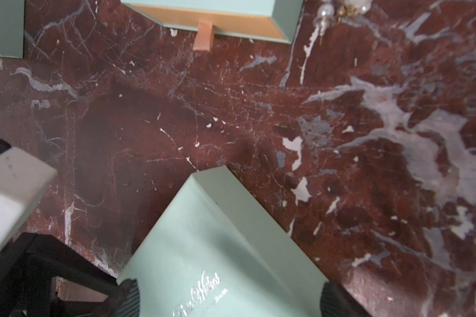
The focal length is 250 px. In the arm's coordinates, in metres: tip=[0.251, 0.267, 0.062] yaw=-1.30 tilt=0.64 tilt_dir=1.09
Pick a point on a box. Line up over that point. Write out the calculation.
Box: pixel (231, 284)
Where the gripper would land: (247, 269)
Error right in the image ≈ -0.008 m
Error up in the image ≈ -0.009 m
Image right, in the arm's axes = (cos(yaw), sin(yaw)) = (cos(-1.30), sin(-1.30)) = (0.267, -0.964)
Image up, in the arm's axes = (-sin(yaw), cos(yaw)) = (0.964, 0.267)
Move = error right × image right + error up × image up = -0.008 × (0.267, -0.964) + (-0.009) × (0.964, 0.267) = (-0.011, 0.005) m
Target = tip + move = (0.251, 0.267) + (-0.011, 0.005) = (0.240, 0.272) m
Length of the move = √((-0.011)² + 0.005²) = 0.012 m
Already lined up (within 0.02 m)? 0.012 < 0.02, so yes
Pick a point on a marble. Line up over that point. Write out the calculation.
Marble: pixel (401, 136)
Where the gripper would land: (247, 269)
Error right in the image ≈ 0.059 m
Error up in the image ≈ 0.056 m
Image right, in the arm's axes = (cos(yaw), sin(yaw)) = (cos(-1.30), sin(-1.30)) = (0.267, -0.964)
Image up, in the arm's axes = (-sin(yaw), cos(yaw)) = (0.964, 0.267)
Move = error right × image right + error up × image up = 0.059 × (0.267, -0.964) + 0.056 × (0.964, 0.267) = (0.070, -0.042) m
Target = tip + move = (0.251, 0.267) + (0.070, -0.042) = (0.321, 0.225) m
Length of the move = √(0.070² + (-0.042)²) = 0.082 m
Already lined up (within 0.02 m)? 0.082 ≥ 0.02, so no
